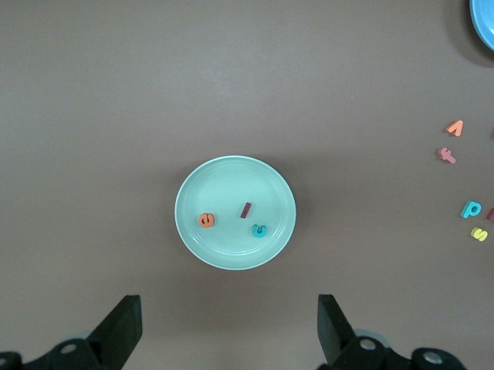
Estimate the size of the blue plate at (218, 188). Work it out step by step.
True size: about 19.7 cm
Edges: (175, 212), (296, 212)
Apparent size = 296 - 175 = 121 px
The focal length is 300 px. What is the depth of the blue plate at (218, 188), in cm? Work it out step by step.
Distance = focal length * true size / apparent size = 300 * 19.7 / 121 = 48.8 cm
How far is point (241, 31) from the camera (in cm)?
44.6
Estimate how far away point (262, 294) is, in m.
0.554
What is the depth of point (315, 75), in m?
0.464
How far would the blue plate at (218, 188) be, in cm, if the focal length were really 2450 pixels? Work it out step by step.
Distance = focal length * true size / apparent size = 2450 * 19.7 / 121 = 398.9 cm
